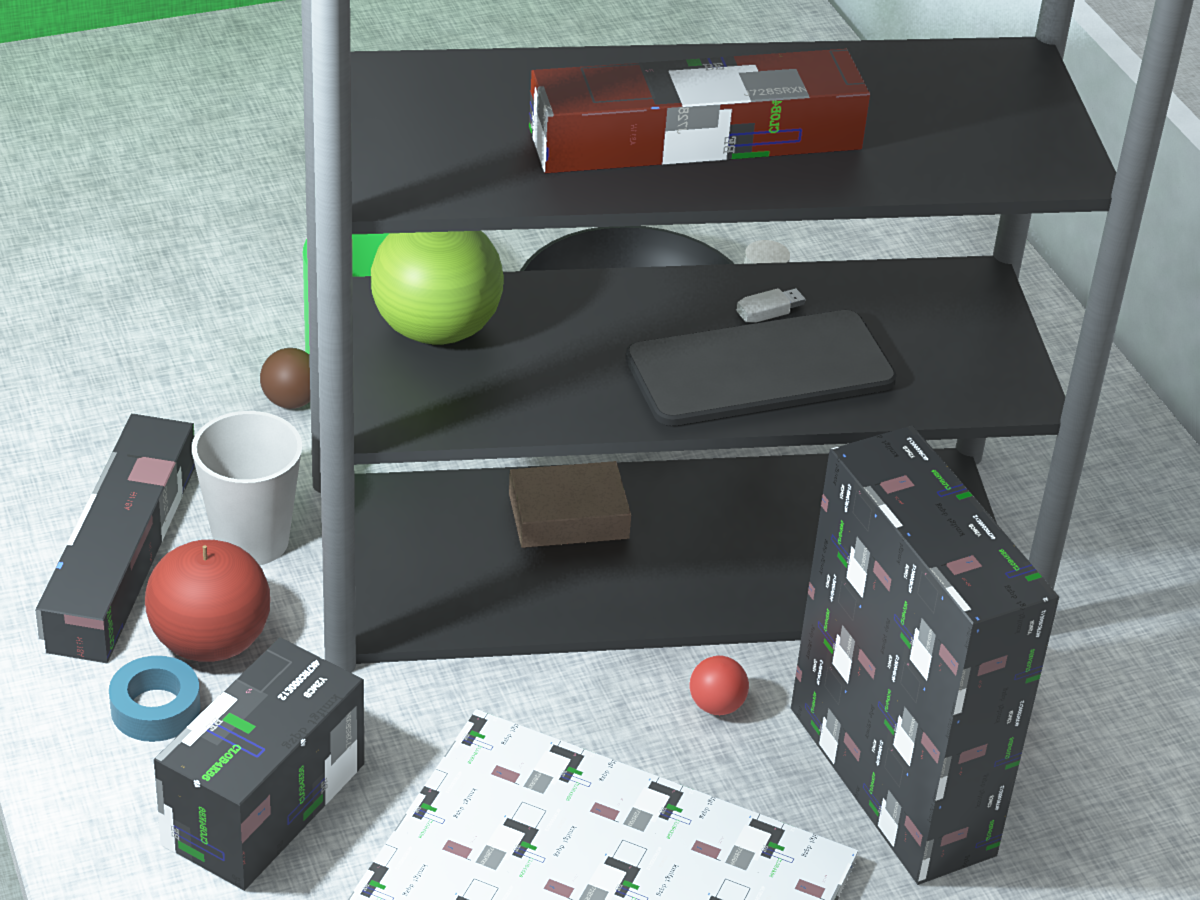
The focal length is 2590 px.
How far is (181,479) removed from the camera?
1.72 m

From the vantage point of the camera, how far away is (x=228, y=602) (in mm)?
1575

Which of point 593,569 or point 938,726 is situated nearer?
point 938,726

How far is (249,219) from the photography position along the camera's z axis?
1.97m

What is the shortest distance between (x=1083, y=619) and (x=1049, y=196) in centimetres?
35.2

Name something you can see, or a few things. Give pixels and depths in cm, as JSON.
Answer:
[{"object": "ball", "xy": [287, 378], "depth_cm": 177.6}]

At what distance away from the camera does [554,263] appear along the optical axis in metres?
1.89

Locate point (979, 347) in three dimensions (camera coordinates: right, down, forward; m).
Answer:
(0.237, -0.064, 1.617)

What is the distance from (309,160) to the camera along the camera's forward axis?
5.136 ft

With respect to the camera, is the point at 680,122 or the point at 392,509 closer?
the point at 680,122

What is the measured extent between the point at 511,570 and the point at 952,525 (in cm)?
35.9

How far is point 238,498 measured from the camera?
163.4 cm

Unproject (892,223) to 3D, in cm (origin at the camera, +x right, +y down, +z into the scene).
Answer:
(22.7, -17.6, 201.1)

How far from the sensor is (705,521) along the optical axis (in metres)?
1.73

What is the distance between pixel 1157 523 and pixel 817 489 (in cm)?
23.3

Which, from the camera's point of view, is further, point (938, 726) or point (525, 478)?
point (525, 478)

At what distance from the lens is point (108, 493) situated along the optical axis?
1672mm

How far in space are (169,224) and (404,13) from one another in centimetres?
35.3
